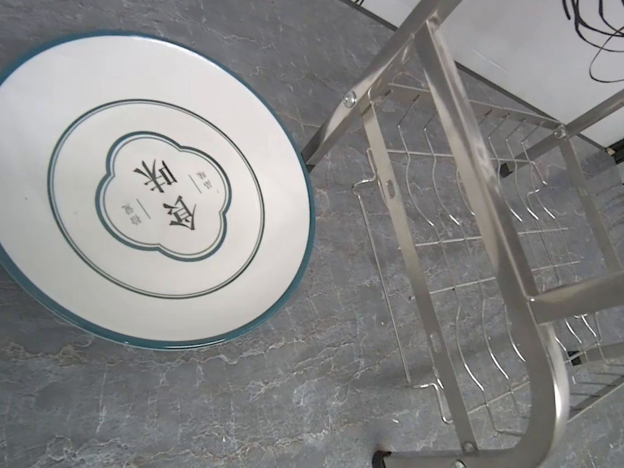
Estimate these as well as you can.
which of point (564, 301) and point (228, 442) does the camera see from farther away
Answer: Point (228, 442).
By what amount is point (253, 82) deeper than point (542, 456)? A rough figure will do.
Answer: 18 cm.
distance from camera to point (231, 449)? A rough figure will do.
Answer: 23 cm.
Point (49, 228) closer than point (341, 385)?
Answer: Yes.
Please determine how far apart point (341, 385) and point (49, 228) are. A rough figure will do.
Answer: 21 cm.
